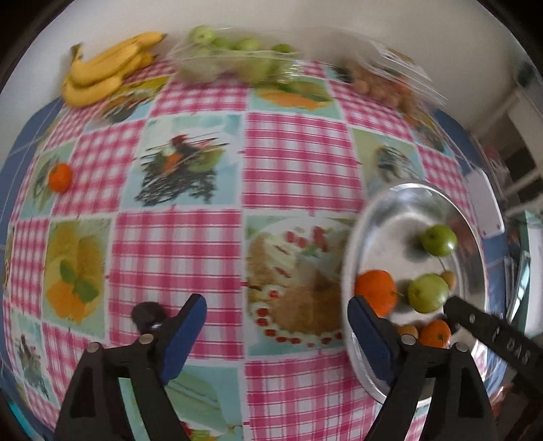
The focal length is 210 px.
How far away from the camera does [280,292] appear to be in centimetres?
15.7

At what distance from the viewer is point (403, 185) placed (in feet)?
0.544

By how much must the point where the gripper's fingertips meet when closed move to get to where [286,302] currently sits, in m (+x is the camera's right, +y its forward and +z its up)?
(0.009, 0.025, -0.014)

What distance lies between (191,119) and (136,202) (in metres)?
0.108

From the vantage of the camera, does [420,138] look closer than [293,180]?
No

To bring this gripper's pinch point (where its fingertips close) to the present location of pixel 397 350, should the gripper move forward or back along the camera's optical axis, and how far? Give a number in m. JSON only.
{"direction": "back", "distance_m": 0.068}

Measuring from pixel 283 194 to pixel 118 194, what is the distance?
16.2 centimetres

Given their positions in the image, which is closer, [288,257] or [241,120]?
[288,257]

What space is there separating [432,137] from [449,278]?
0.253 meters

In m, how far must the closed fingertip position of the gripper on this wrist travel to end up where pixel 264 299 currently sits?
0.027

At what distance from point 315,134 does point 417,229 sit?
0.154 meters

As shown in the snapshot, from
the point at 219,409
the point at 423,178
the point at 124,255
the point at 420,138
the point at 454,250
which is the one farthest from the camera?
the point at 420,138

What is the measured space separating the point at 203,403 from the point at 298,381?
0.079 metres

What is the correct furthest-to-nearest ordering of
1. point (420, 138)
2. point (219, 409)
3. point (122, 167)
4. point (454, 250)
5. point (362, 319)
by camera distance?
point (420, 138) → point (454, 250) → point (122, 167) → point (219, 409) → point (362, 319)

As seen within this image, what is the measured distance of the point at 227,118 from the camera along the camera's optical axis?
19.6 cm

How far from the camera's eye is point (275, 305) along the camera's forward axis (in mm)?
153

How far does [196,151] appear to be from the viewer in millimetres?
181

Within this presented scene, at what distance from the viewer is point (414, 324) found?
0.535 feet

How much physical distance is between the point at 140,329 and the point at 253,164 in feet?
0.549

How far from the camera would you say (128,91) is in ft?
0.656

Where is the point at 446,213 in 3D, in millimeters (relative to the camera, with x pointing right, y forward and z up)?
(204, 185, 30)

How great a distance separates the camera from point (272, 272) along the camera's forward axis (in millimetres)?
160

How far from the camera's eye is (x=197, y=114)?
0.192m

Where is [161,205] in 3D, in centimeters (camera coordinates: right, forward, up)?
(-10.0, 16.1, 2.9)

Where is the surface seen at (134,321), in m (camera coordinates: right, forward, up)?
(-0.100, 0.115, -0.059)

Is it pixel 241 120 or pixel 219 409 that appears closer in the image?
pixel 219 409

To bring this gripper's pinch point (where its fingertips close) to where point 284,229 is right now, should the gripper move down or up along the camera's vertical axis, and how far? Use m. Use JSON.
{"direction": "up", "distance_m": 0.042}
